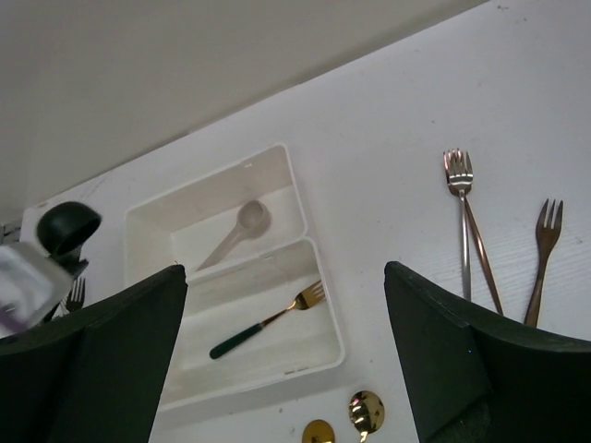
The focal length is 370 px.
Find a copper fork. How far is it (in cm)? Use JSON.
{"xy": [548, 226], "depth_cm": 41.2}
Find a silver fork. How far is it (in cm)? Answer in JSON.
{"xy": [456, 161], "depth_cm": 46.6}
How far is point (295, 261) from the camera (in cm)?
45.7
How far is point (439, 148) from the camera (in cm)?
49.6
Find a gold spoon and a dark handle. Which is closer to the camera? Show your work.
Gold spoon: at (366, 406), depth: about 41.4 cm
Dark handle: at (241, 337), depth: about 48.9 cm
Depths: 41.4 < 48.9
Closer to the camera: gold spoon
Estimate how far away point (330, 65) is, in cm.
61.2
